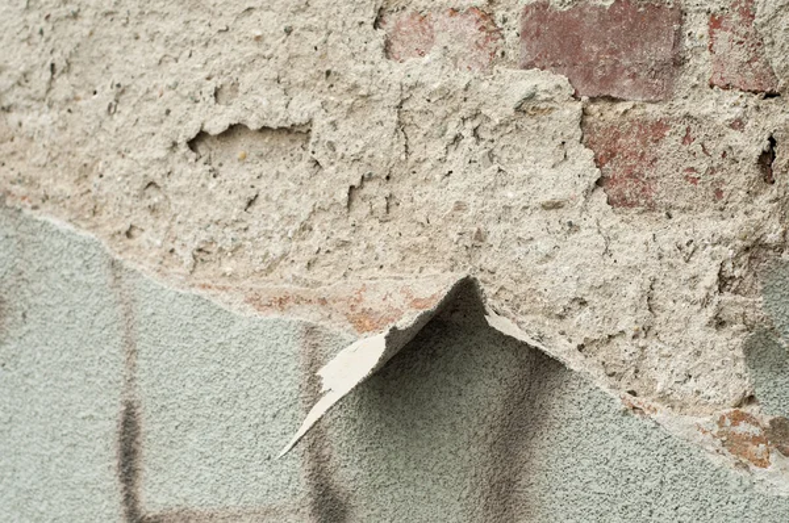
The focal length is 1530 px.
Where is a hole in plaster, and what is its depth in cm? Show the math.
Position in the image: (768, 160)
Edge pixels: (767, 183), (771, 134)
Apparent size = √((771 - 767)² + (183 - 134)²) = 49 px
True size ≈ 6.1 cm
Distance = focal length · true size / apparent size = 1530 · 6.1 / 49 = 190.5 cm
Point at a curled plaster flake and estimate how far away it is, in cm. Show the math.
Position in the image: (388, 347)
Edge pixels: (278, 457), (491, 310)
Apparent size = √((491 - 278)² + (457 - 310)²) = 259 px
True size ≈ 33.2 cm
Distance = focal length · true size / apparent size = 1530 · 33.2 / 259 = 196.1 cm
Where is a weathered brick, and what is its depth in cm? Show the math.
Position in the image: (672, 162)
Edge pixels: (584, 143), (769, 180)
Apparent size = √((769 - 584)² + (180 - 143)²) = 189 px
True size ≈ 24.1 cm
Distance = focal length · true size / apparent size = 1530 · 24.1 / 189 = 195.1 cm
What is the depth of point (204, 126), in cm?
220.0
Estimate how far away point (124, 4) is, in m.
2.27
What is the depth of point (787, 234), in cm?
190.0
